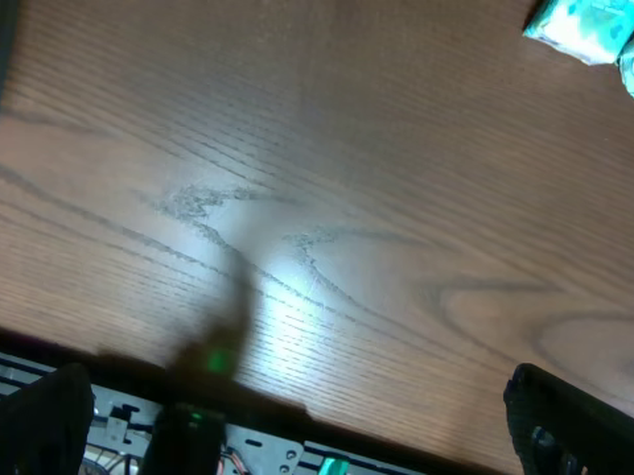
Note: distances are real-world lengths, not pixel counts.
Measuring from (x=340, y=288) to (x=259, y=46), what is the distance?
0.190 metres

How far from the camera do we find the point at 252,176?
314 millimetres

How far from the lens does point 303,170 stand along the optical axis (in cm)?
31.2

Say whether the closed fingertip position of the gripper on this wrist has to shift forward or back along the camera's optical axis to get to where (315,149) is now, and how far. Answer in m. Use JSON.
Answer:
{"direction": "forward", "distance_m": 0.212}

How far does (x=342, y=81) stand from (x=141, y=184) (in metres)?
0.164

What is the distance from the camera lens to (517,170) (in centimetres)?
31.4

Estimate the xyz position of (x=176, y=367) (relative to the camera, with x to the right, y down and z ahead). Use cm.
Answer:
(-12.8, 11.8, 38.2)

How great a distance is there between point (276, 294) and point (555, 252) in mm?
221

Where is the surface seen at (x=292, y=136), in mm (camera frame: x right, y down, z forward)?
(-18, -71, 303)

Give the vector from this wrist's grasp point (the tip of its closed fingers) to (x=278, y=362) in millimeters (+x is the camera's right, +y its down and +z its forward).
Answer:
(-29, 77, 284)

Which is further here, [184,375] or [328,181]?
[184,375]

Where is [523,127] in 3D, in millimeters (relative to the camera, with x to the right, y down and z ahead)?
(142, -76, 302)

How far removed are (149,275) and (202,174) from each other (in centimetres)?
9.9

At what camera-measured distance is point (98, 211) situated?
32.3 centimetres

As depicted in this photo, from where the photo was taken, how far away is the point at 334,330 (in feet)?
1.203

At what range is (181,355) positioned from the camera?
0.376 m

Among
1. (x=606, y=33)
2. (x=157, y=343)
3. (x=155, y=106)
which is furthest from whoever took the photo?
(x=157, y=343)

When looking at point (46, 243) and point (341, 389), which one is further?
point (341, 389)

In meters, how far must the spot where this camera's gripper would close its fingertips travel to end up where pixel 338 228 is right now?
0.240

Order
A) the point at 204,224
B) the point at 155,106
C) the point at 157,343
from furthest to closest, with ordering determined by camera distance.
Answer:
the point at 157,343, the point at 204,224, the point at 155,106

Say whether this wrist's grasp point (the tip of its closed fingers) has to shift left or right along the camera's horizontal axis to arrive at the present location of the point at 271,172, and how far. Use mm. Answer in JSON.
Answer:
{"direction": "left", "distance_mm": 28}

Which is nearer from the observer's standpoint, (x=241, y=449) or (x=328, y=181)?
(x=328, y=181)

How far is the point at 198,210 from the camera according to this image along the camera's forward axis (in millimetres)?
323

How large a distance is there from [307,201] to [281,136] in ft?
0.167

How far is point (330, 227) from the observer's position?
33.0cm

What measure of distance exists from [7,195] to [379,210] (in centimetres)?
28.6

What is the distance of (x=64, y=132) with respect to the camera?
29.9 centimetres
